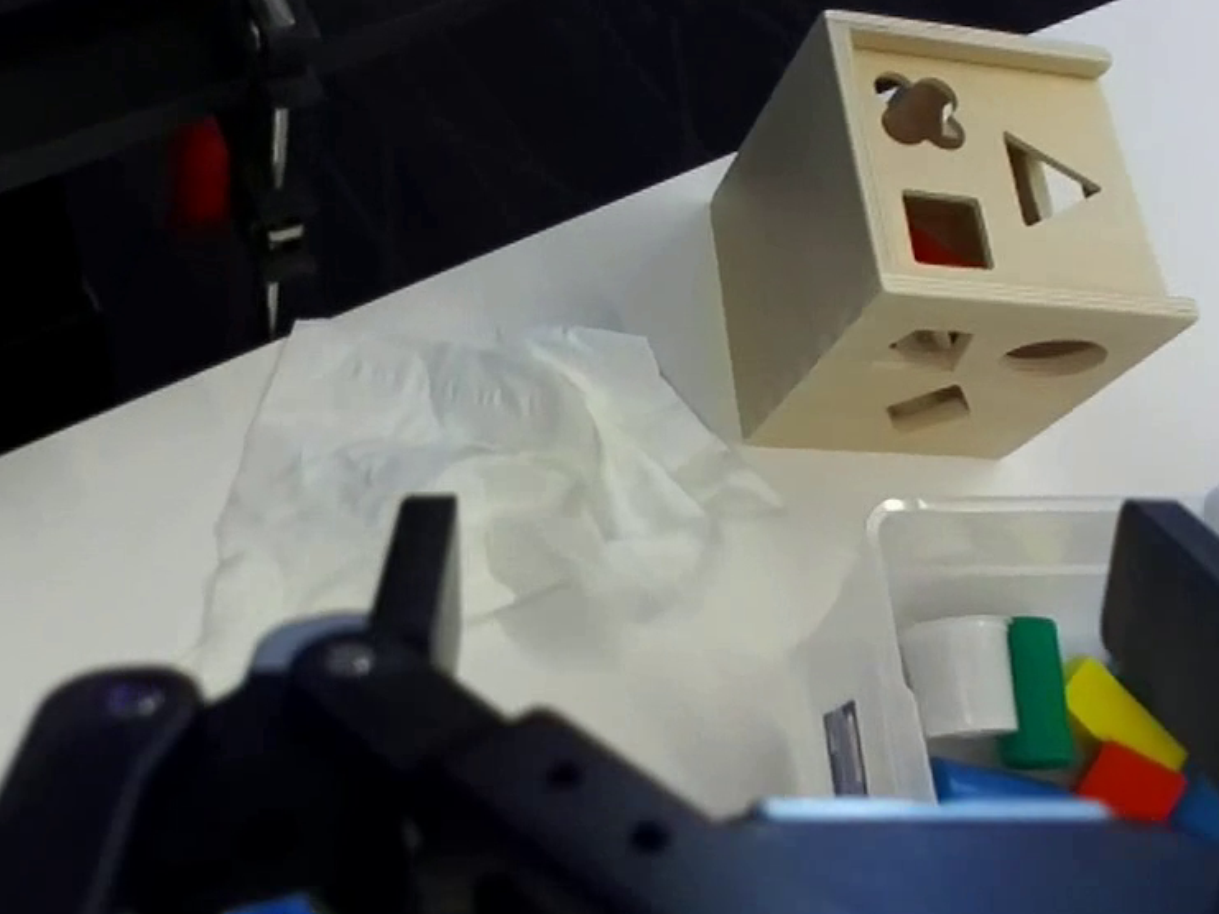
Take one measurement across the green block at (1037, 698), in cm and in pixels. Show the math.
True size ≈ 6.4 cm
Edges: (1037, 618), (1037, 768)
Size in the image = 768 - 618 = 150 px
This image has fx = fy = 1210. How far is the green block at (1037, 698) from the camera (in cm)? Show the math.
Depth = focal length * true size / size in the image = 1210 * 6.4 / 150 = 51.6 cm
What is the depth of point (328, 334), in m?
0.54
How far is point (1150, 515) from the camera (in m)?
0.15
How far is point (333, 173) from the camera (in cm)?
156.4
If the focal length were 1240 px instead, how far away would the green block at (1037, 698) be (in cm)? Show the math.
Depth = focal length * true size / size in the image = 1240 * 6.4 / 150 = 52.9 cm
